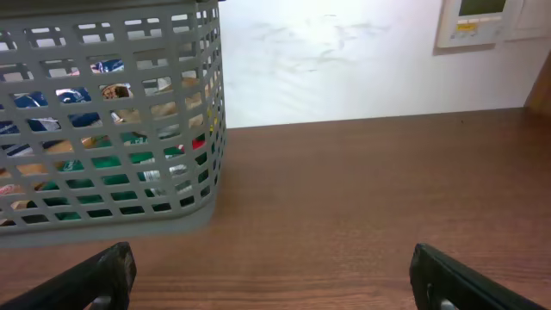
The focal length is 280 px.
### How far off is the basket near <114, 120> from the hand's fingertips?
8.9 inches

